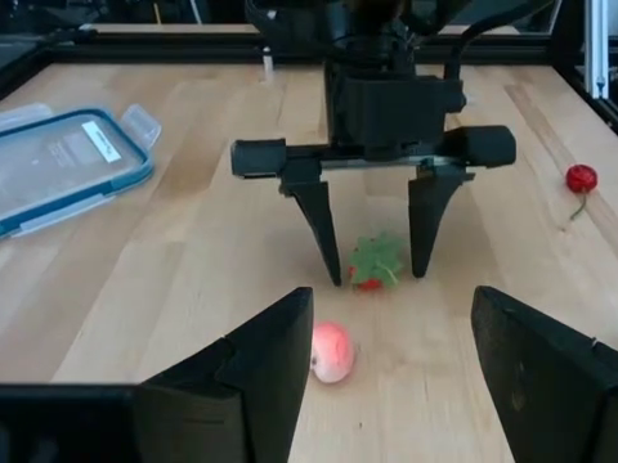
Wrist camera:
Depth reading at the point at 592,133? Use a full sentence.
The point at 592,133 has a depth from the camera of 42.6 cm.
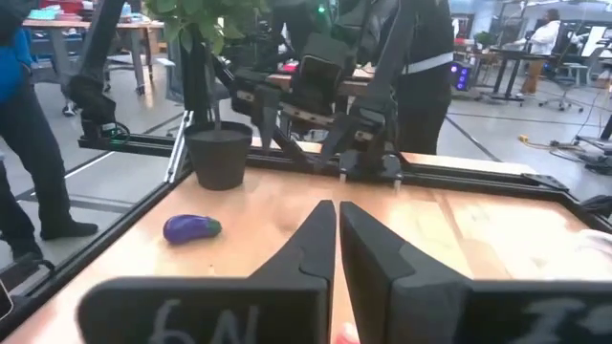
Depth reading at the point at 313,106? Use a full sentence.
The point at 313,106 has a depth from the camera of 37.0 cm.
